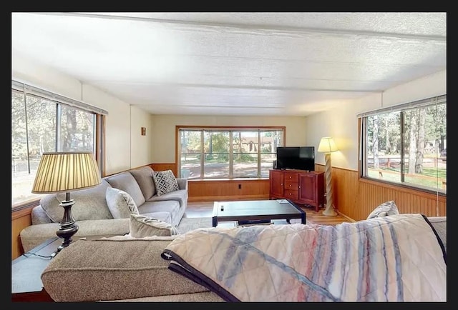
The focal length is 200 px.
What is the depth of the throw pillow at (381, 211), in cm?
124.9
